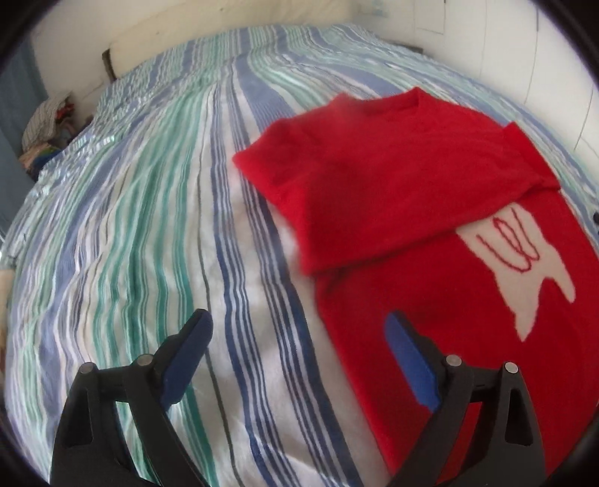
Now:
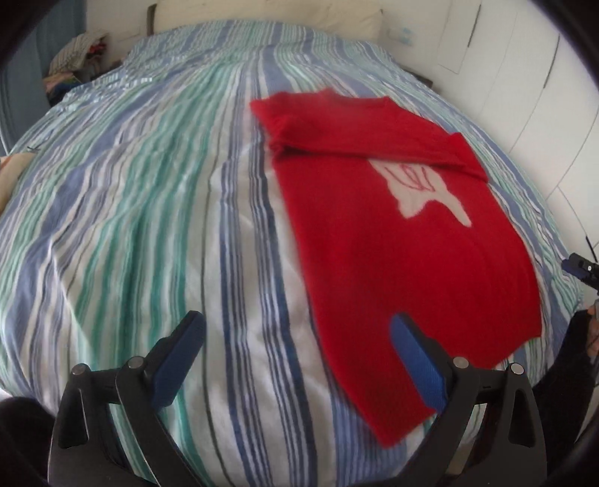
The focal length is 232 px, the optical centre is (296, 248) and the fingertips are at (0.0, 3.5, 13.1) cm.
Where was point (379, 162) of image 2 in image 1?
[469, 230]
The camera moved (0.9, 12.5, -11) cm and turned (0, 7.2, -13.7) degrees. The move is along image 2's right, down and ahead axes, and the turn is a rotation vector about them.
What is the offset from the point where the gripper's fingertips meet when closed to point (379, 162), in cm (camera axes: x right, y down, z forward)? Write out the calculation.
Same point in image 1: (469, 230)
Lens distortion: too large to triangulate
Estimated depth ≈ 26.4 cm
Right of the camera ≈ 10.4 cm
Down from the camera ≈ -10.8 cm
From the fingertips = (right, down, depth) - fingertips = (10.4, -10.8, 26.4) - (0.0, 3.5, 13.1) = (10.4, -14.3, 13.3) cm
Between the fingers? no
